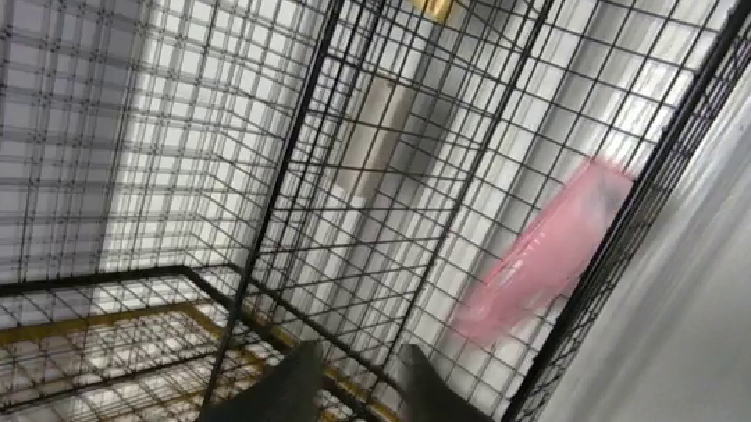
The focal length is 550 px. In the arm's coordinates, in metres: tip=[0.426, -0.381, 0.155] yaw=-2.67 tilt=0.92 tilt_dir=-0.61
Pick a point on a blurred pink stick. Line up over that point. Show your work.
Blurred pink stick: at (543, 252)
Spot straight below the gripper: (519, 302)
Gap right in the image ≈ 0.011 m
Gap up in the image ≈ 0.024 m
Image right, in the arm's axes = (cos(yaw), sin(yaw)) = (cos(-2.67), sin(-2.67)) = (-0.891, -0.454)
Image up, in the arm's axes = (-sin(yaw), cos(yaw)) = (0.454, -0.891)
Move = gap right · image right + gap up · image up = 0.011 · (-0.891, -0.454) + 0.024 · (0.454, -0.891) = (0.001, -0.026) m
New position = tip + move = (0.426, -0.381) + (0.001, -0.026) = (0.427, -0.407) m
Length of the move = √(0.001² + (-0.026)²) = 0.026 m
Lined up before the move (within 0.02 m)? 0.026 ≥ 0.02, so no
